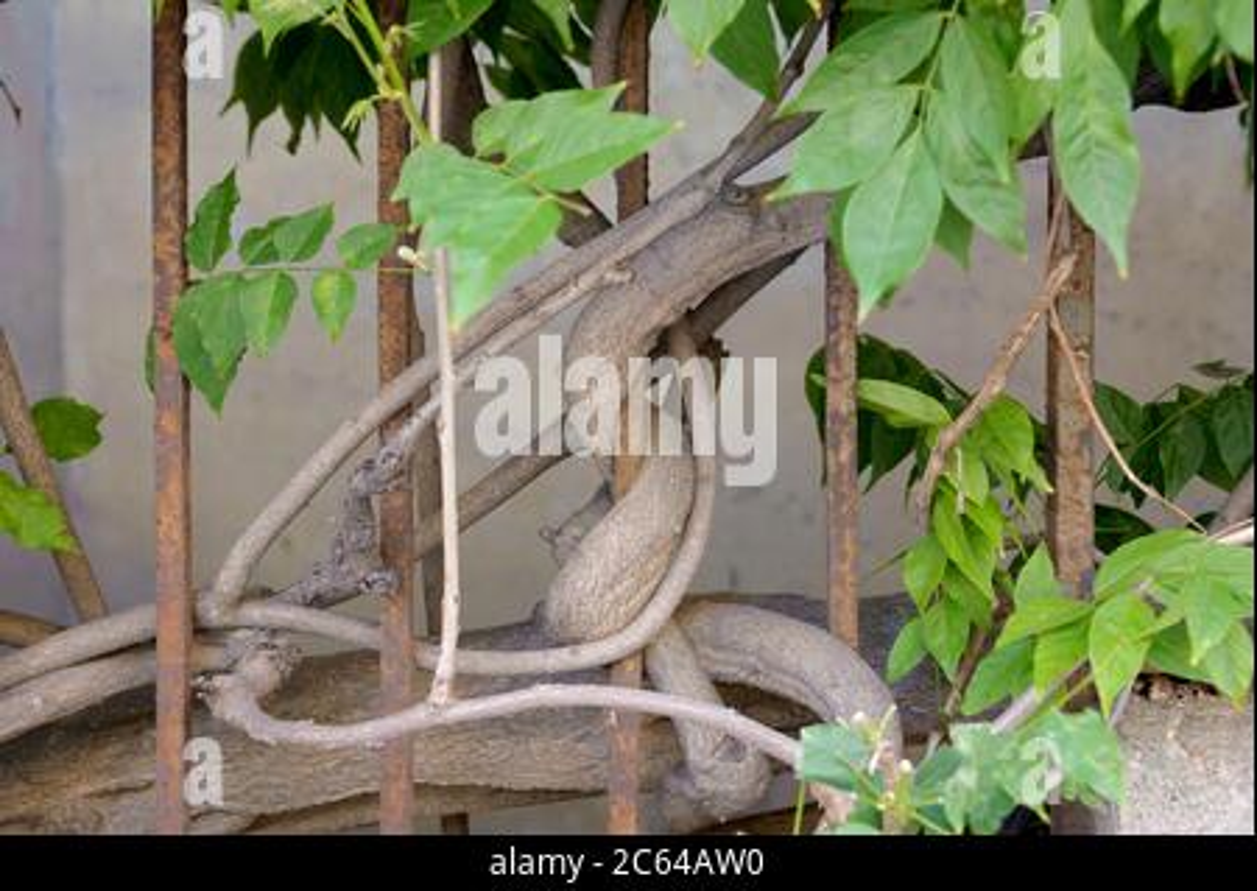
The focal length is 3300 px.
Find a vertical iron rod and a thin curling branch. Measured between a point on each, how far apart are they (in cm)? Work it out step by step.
Vertical iron rod: at (842, 439), depth ≈ 176.2 cm
Thin curling branch: at (445, 434), depth ≈ 160.6 cm
Offset across the image ≈ 20.3 cm
Depth offset = 176.2 - 160.6 = 15.6 cm
Total distance = √(offset across the image² + depth offset²) = √(20.3² + 15.6²) = 25.6 cm
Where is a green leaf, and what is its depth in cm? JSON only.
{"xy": [565, 138], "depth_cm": 149.0}
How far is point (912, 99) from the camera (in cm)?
154.1
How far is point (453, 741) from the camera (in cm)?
191.6
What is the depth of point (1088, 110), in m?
1.49
